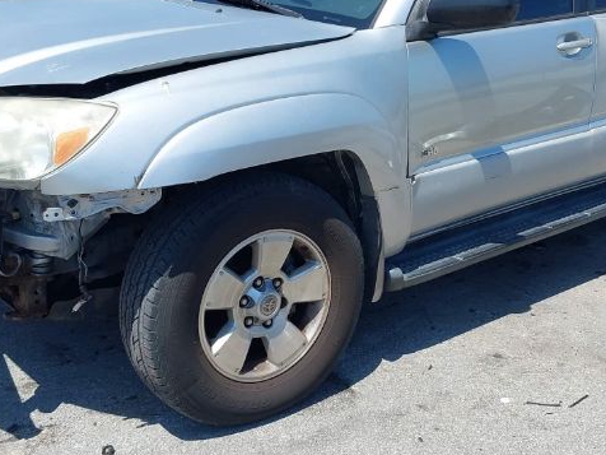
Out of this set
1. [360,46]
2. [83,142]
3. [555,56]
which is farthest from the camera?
[555,56]

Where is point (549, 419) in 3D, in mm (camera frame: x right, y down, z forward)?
(926, 721, 3401)

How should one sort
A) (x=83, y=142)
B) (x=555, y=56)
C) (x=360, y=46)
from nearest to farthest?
(x=83, y=142)
(x=360, y=46)
(x=555, y=56)

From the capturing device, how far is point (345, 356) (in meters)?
3.89

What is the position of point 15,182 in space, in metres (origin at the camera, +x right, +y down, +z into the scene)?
(-0.87, -0.14, 2.76)

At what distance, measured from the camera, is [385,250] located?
3569mm

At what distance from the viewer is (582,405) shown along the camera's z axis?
3.50 meters

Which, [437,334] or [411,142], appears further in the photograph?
[437,334]

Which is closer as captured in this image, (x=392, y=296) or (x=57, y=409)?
(x=57, y=409)

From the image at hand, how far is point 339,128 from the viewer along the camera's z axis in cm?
317

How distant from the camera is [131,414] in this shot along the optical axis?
341cm

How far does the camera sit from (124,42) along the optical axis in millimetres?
3011

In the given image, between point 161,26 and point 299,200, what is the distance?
81cm

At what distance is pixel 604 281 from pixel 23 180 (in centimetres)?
321

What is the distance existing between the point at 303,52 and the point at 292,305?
0.92m

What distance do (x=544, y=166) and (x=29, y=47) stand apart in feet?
7.59

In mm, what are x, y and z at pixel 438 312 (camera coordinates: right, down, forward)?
(652, 408, 4337)

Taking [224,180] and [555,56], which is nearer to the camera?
[224,180]

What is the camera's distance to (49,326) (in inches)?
161

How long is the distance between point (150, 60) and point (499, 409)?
1.84m

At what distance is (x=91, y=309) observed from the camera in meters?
3.20

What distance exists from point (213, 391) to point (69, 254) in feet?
2.21

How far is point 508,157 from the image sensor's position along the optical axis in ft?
12.8
